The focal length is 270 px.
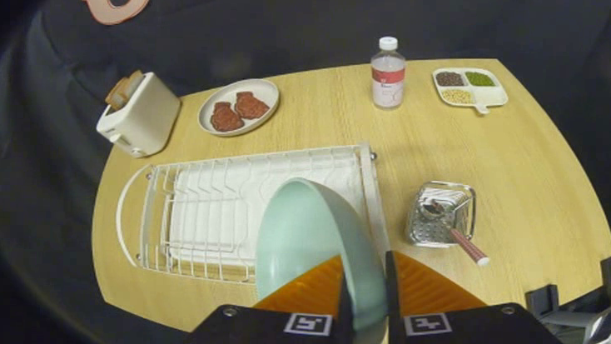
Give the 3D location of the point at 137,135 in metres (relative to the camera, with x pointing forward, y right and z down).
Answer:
(0.516, -0.377, -0.085)

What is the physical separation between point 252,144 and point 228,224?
0.613 feet

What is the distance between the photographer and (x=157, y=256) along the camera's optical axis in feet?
1.47

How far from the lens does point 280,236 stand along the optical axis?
0.812 feet

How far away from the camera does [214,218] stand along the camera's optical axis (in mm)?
464

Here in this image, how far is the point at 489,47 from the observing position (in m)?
0.54

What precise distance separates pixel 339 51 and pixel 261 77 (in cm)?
22.8

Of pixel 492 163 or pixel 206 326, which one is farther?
pixel 492 163

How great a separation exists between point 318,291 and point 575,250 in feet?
1.57

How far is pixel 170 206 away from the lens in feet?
1.64

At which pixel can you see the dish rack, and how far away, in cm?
(198, 218), 47.1 cm

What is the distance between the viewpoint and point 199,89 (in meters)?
0.76

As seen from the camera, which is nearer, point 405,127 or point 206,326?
point 206,326

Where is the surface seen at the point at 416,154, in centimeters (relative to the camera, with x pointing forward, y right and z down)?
(45.0, 19.4, -3.5)

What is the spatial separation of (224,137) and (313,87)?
235 mm

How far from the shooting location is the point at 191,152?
0.57 meters

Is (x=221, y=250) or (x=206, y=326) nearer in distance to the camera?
(x=206, y=326)

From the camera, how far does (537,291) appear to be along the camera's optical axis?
0.856ft

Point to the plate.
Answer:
[315,243]

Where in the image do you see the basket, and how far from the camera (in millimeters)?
(435,222), 348 millimeters
